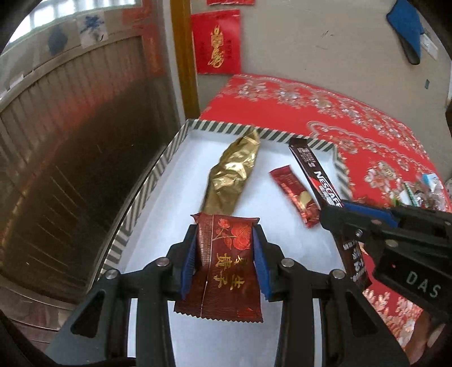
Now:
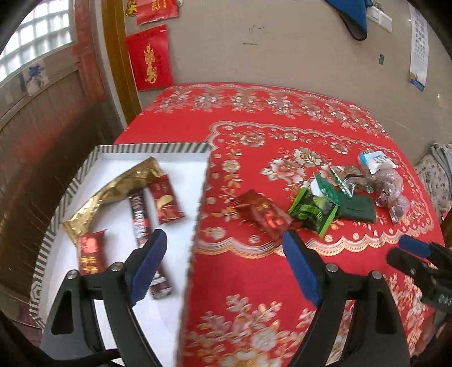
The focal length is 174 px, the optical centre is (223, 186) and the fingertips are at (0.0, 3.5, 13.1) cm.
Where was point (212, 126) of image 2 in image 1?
[308, 124]
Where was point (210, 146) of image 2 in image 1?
[333, 146]
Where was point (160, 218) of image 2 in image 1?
[307, 218]
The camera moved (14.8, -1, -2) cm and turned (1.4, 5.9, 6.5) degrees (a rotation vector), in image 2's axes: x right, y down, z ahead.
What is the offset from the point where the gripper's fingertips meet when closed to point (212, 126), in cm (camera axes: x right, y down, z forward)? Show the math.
Same point in image 1: (308, 124)
Lens distortion: too large to triangulate
Depth by eye ≈ 34.5 cm
Right of the camera ≈ -2.5 cm
Down from the camera ≈ -12.5 cm
Offset = (right, down, depth) - fingertips = (-2.5, -12.5, 34.5) - (0.0, 3.5, 13.1) = (-2.5, -16.0, 21.4) cm
Is that point where the fingertips would close? no
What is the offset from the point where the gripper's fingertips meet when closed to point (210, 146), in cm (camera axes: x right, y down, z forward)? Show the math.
Same point in image 1: (333, 146)
Lens distortion: too large to triangulate
Depth by eye ≈ 24.5 cm
Right of the camera ≈ -2.0 cm
Down from the camera ≈ -5.7 cm
Offset = (right, down, depth) - fingertips = (-2.0, -5.7, 24.5) - (0.0, 3.5, 13.1) = (-2.0, -9.2, 11.4) cm
Is that point where the fingertips would close? no
